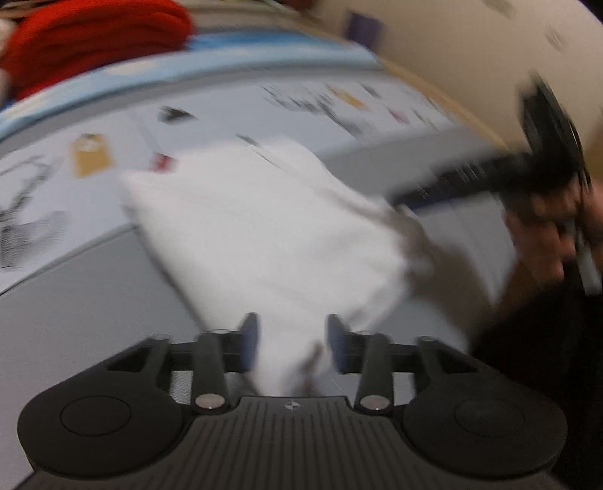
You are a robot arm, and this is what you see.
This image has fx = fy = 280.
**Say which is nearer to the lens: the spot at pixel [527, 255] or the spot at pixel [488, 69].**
spot at pixel [527, 255]

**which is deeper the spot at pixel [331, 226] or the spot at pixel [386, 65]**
spot at pixel [386, 65]

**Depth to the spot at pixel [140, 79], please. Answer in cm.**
48.5

